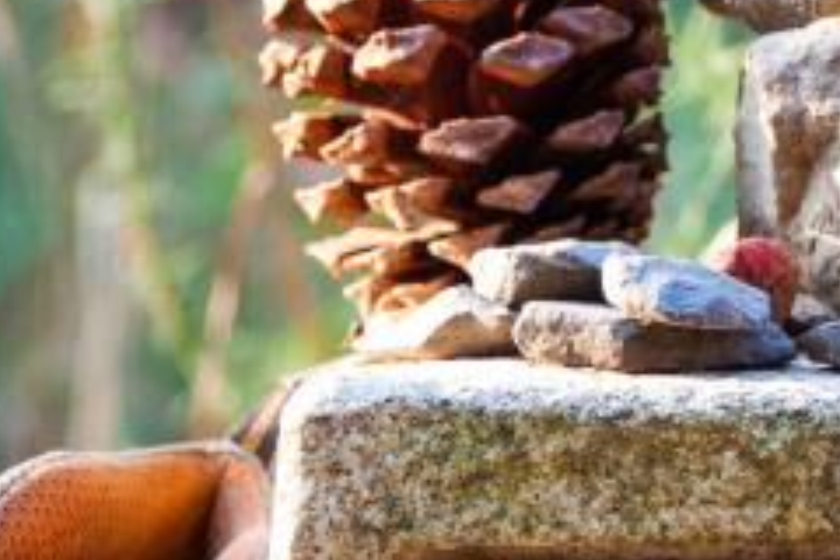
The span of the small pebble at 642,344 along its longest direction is 2 inches.
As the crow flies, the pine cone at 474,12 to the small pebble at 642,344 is 4 inches.
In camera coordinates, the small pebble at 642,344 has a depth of 43 inches.
